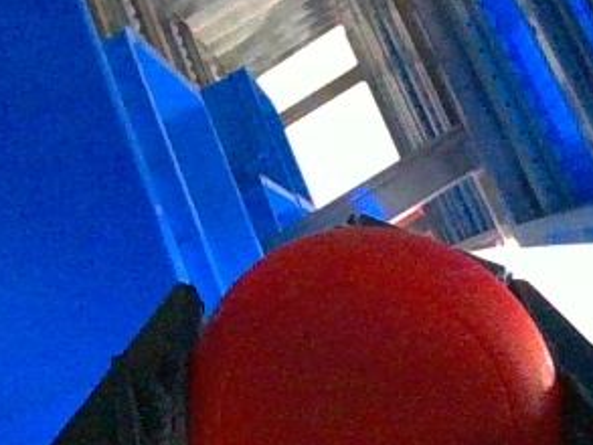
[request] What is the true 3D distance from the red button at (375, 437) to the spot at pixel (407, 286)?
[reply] 0.6 inches
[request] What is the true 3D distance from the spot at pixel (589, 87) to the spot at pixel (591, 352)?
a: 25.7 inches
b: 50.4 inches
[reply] a
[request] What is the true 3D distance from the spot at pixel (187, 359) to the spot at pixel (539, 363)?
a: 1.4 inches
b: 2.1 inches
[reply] a
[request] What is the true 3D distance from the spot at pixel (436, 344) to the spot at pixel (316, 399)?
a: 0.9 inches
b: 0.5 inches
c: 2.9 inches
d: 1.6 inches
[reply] b
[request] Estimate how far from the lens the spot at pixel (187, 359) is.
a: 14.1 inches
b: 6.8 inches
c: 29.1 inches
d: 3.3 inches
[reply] d
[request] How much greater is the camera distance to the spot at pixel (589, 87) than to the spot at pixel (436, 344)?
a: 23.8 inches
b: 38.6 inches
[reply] a
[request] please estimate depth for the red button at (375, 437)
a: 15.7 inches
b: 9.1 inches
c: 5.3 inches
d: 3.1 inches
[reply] d
